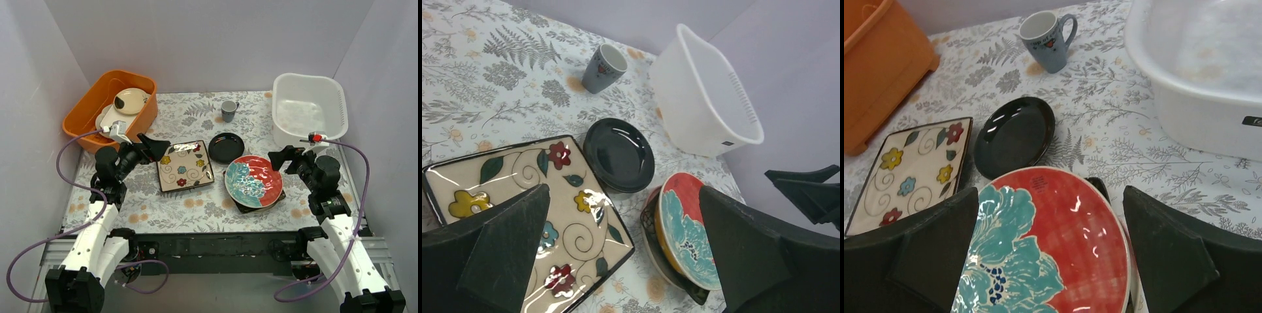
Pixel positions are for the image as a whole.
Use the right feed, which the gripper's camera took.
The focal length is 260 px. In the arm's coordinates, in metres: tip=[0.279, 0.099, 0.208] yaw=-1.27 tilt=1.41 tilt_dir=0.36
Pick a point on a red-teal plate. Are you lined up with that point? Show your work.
Red-teal plate: at (1053, 248)
Spot straight below the gripper: (1099, 241)
Error right in the image ≈ -0.054 m
Error up in the image ≈ -0.002 m
Image right, in the arm's axes = (cos(yaw), sin(yaw)) = (cos(-1.27), sin(-1.27)) = (0.296, -0.955)
Image up, in the arm's axes = (-sin(yaw), cos(yaw)) = (0.955, 0.296)
Move = error right × image right + error up × image up = -0.054 × (0.296, -0.955) + (-0.002) × (0.955, 0.296) = (-0.018, 0.051) m
Goal = tip + move = (0.279, 0.099) + (-0.018, 0.051) = (0.261, 0.150) m
Length of the move = √((-0.018)² + 0.051²) = 0.054 m
Lined up (within 0.02 m)? 0.054 ≥ 0.02, so no
